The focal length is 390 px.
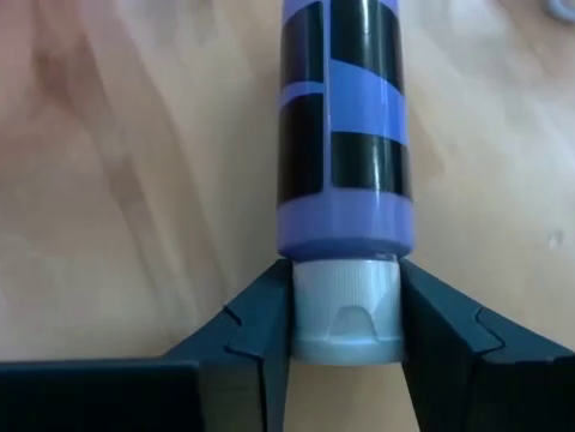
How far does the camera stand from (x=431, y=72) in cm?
12.4

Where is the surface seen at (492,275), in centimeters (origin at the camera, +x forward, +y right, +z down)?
(11.1, 6.0, 1.7)

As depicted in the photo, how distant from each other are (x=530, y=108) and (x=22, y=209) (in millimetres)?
157

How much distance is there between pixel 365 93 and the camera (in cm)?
8.7

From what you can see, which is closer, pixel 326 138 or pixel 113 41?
pixel 326 138

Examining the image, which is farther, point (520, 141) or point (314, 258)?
point (520, 141)

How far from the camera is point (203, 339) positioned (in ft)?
0.212

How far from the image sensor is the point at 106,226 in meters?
0.112

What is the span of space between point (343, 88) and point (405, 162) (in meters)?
0.023

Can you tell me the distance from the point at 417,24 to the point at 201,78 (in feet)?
0.243

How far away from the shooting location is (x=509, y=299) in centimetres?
10.9

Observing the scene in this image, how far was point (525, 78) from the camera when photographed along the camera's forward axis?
0.410 ft

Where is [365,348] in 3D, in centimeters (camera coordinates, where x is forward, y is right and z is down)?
(7.9, 1.6, 2.7)

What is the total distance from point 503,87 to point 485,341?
0.321ft

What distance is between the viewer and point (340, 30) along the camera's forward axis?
91 mm

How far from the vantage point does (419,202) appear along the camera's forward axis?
4.53 inches

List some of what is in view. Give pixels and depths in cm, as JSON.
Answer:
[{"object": "purple paint bottle", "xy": [345, 120], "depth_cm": 8.5}]
